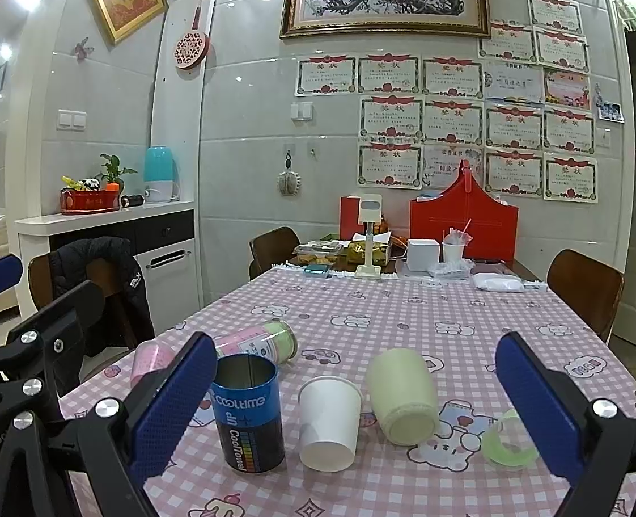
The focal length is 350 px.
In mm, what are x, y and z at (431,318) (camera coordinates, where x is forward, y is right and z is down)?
(694, 233, 126)

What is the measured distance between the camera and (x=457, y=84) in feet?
4.123

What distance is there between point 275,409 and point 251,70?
162.0cm

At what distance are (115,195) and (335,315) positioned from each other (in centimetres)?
110.5

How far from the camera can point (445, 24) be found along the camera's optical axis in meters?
1.189

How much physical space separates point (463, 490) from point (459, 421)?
11.4cm

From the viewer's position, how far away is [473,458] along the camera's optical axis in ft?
0.992

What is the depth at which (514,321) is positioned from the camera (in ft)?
2.101

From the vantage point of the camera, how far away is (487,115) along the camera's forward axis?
4.093ft

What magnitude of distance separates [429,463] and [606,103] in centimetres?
164.4

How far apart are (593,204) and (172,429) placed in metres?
1.674

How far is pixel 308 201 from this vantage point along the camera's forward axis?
1.554 meters

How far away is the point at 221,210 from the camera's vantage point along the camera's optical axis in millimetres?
1695

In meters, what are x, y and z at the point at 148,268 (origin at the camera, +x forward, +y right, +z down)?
(1.434, -0.755, 0.052)

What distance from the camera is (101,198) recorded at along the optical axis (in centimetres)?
120.1

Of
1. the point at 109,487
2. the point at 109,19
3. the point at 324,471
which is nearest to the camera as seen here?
the point at 109,487

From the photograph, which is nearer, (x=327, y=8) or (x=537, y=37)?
(x=537, y=37)

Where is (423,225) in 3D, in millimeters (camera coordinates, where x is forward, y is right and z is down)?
(1243, 387, -121)

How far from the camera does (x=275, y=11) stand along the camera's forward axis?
55.33 inches

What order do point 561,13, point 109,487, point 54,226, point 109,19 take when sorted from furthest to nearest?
point 109,19 > point 561,13 > point 54,226 > point 109,487

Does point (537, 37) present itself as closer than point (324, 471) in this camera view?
No

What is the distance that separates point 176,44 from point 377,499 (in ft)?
6.660
